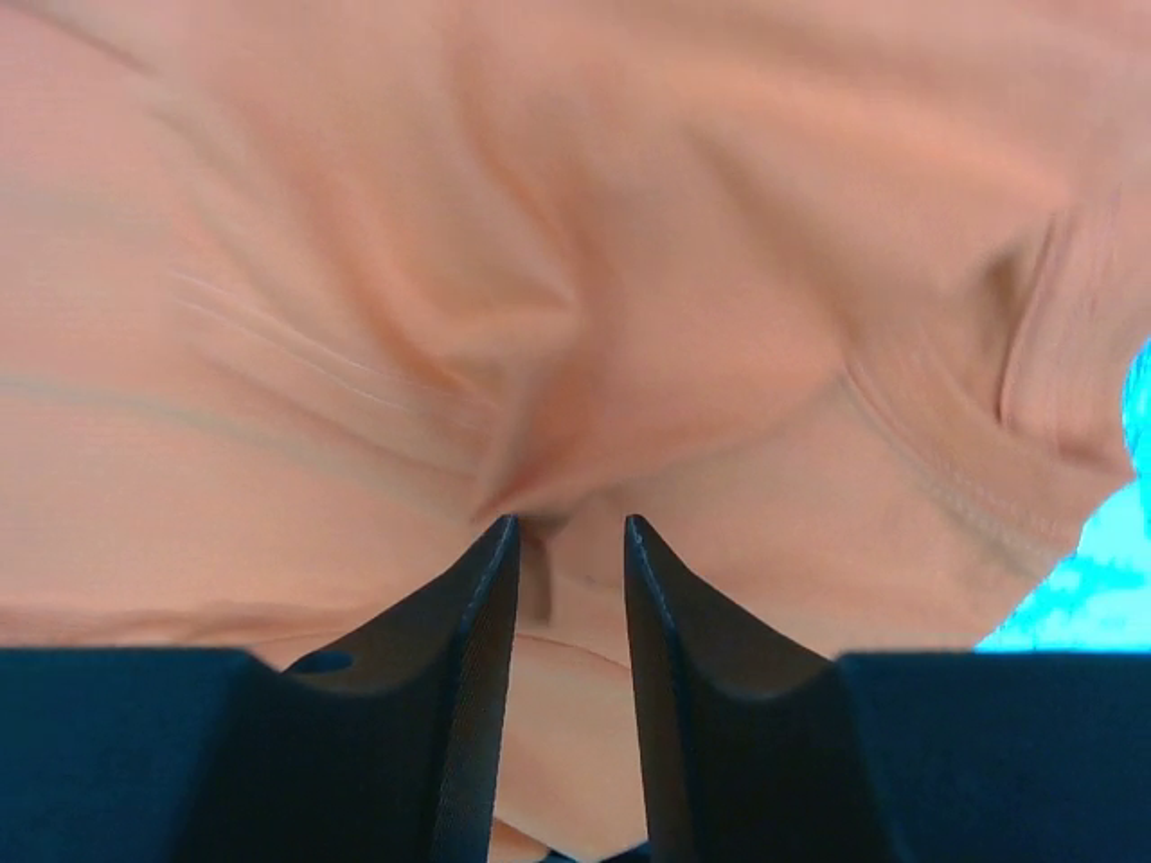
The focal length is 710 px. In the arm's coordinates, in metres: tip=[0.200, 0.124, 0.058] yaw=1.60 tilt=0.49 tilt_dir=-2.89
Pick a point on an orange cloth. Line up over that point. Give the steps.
Orange cloth: at (369, 277)
Going straight down, the gripper lands at: (590, 451)
Offset right in the image ~ -0.055 m
Offset up in the image ~ 0.046 m
Image right, in the arm's axes = (cos(yaw), sin(yaw)) = (cos(1.60), sin(1.60)) = (-0.029, 1.000)
Image up, in the arm's axes = (-sin(yaw), cos(yaw)) = (-1.000, -0.029)
Move = offset right * image right + offset up * image up = -0.055 * (-0.029, 1.000) + 0.046 * (-1.000, -0.029) = (-0.044, -0.056) m
Target = tip + move = (0.200, 0.124) + (-0.044, -0.056) = (0.156, 0.068) m
Length of the move = sqrt((-0.044)**2 + (-0.056)**2) = 0.071 m
Lined up before the move (within 0.02 m)? 0.071 >= 0.02, so no
